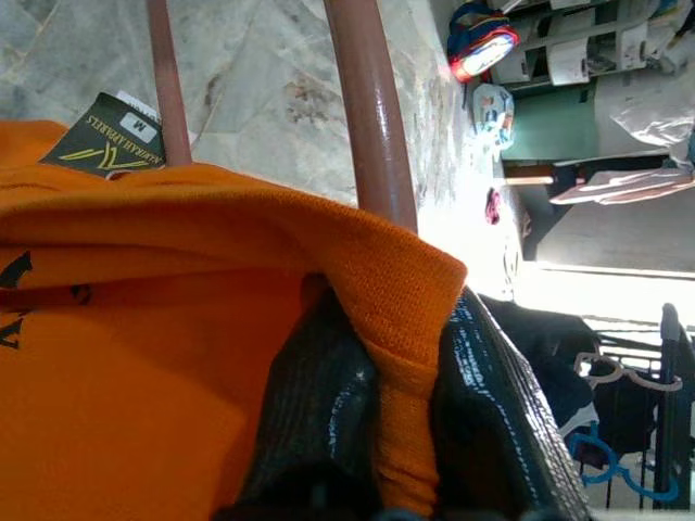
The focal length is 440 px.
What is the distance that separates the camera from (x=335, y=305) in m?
0.065

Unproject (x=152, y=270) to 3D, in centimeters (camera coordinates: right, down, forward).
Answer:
(-4.6, 0.3, 10.3)

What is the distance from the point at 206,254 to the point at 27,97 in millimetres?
791

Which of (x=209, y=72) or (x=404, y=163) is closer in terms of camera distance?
(x=404, y=163)

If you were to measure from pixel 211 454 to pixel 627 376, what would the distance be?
0.737 metres

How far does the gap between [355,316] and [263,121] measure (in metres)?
1.078

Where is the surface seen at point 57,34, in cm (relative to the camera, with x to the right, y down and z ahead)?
(-46.7, -35.8, 70.6)

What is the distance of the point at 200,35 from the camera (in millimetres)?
913

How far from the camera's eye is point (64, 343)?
11.1 cm

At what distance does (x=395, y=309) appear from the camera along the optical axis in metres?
0.059

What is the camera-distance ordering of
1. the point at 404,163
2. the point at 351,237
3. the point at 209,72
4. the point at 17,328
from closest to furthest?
the point at 351,237
the point at 404,163
the point at 17,328
the point at 209,72

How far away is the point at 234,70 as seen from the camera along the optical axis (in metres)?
0.985

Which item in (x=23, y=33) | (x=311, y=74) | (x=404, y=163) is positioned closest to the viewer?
(x=404, y=163)

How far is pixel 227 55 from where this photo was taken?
969 mm

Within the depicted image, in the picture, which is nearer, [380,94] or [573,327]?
[380,94]

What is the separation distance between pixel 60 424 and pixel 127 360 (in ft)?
0.060

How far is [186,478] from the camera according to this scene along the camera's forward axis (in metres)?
0.087

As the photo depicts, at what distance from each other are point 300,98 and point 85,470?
117.5 centimetres

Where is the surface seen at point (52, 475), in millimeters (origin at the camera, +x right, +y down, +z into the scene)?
(-60, 45, 89)

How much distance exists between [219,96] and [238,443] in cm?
98.7

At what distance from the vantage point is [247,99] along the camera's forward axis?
3.348ft

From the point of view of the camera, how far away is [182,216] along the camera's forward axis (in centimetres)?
8.2

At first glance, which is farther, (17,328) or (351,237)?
(17,328)
